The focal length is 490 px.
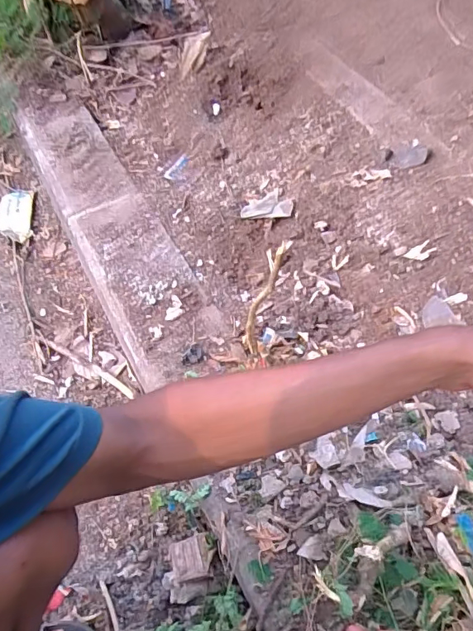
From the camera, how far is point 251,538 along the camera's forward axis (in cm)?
54.9

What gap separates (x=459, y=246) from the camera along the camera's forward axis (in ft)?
2.706

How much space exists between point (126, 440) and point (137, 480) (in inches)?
1.70

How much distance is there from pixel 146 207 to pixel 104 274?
0.574ft

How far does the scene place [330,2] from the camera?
4.550 feet

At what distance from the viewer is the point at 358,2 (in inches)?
52.78

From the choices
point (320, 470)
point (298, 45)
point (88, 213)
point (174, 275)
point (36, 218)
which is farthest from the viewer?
point (298, 45)

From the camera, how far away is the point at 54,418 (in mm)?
295

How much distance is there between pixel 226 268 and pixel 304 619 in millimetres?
548

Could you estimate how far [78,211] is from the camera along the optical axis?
36.79 inches

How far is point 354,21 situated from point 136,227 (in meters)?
0.830

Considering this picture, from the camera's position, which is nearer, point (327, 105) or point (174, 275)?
point (174, 275)

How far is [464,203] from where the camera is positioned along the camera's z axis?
2.976ft

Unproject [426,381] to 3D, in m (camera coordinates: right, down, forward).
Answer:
(0.131, 0.047, 0.342)

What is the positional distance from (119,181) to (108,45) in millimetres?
515

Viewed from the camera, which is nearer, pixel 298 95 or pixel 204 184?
pixel 204 184

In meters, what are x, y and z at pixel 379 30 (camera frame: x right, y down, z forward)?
(0.334, -0.668, 1.276)

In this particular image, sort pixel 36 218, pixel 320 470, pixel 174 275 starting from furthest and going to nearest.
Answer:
1. pixel 36 218
2. pixel 174 275
3. pixel 320 470

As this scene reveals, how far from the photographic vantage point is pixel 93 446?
1.020ft

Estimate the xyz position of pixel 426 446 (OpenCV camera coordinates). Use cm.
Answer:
(23.6, 16.5, 60.6)

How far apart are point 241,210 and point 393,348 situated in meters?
0.626

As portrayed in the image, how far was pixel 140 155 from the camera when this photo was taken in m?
1.065

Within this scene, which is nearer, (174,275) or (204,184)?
(174,275)
